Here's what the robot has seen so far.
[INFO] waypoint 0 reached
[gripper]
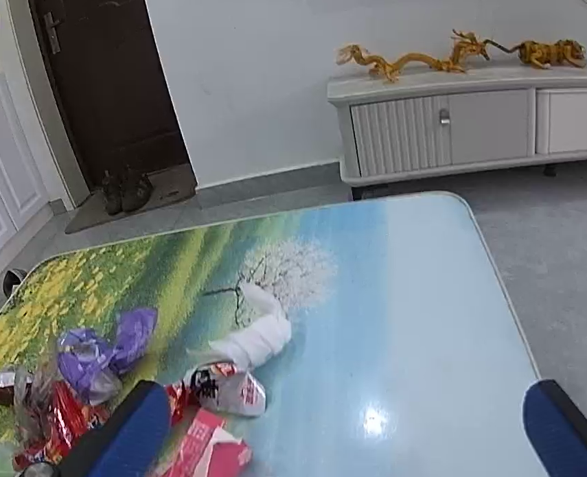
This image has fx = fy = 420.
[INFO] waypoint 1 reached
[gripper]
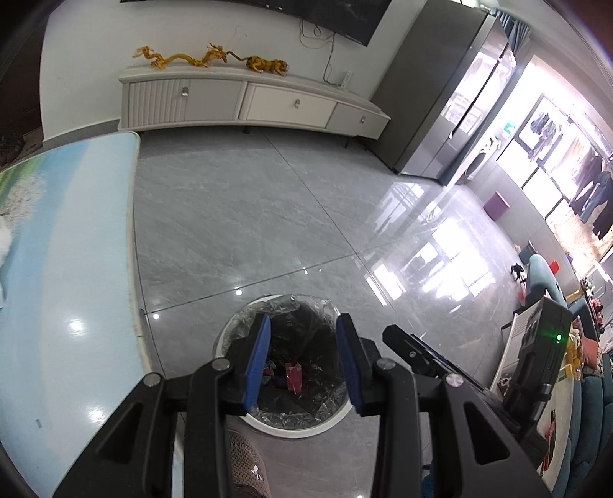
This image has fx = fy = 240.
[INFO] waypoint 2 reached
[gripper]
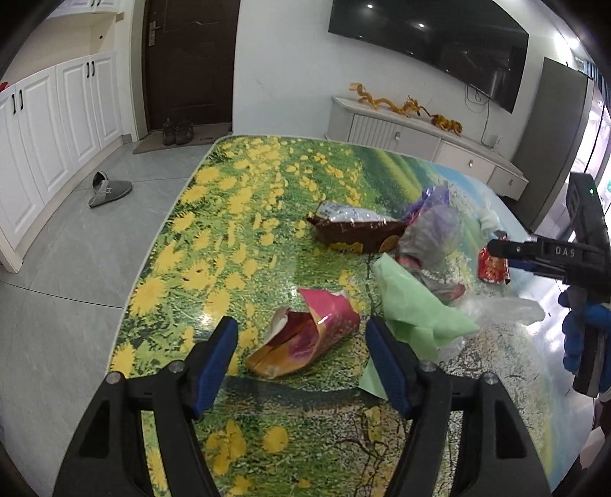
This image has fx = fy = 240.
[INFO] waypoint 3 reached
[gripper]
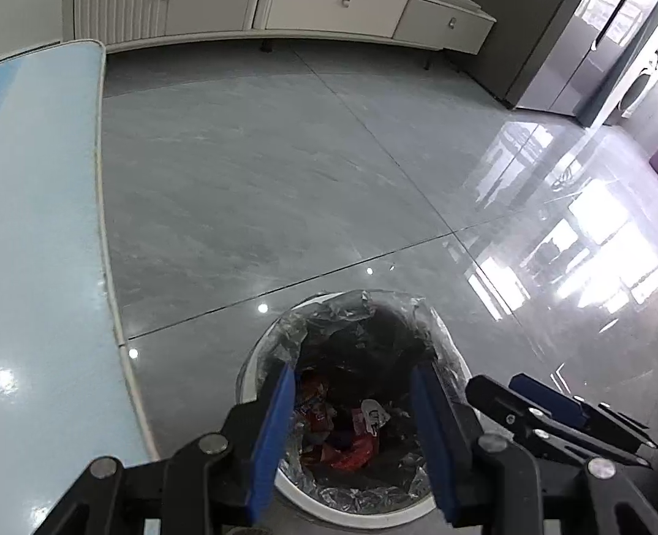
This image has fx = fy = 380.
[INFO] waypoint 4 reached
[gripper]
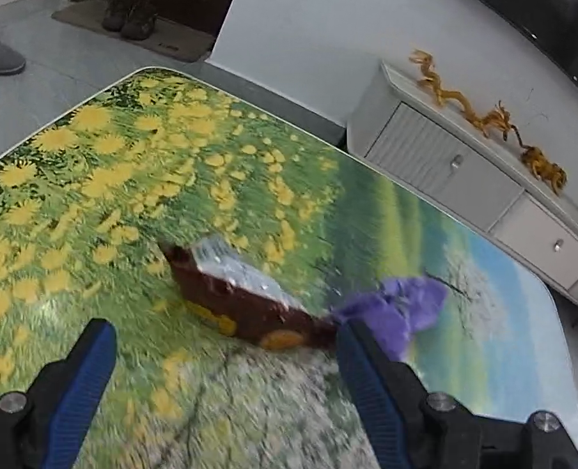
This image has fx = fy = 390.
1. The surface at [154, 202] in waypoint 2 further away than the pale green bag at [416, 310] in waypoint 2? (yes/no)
yes
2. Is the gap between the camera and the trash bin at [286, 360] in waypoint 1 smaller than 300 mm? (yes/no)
no
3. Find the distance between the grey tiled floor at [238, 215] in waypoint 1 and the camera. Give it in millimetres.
It's about 866 mm away.
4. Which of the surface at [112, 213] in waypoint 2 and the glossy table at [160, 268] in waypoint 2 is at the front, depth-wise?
The nearer one is the glossy table at [160, 268] in waypoint 2.
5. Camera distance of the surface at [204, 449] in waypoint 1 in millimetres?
Looks like 41 mm.
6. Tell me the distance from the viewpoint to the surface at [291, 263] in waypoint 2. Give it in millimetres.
Depth: 185 mm.
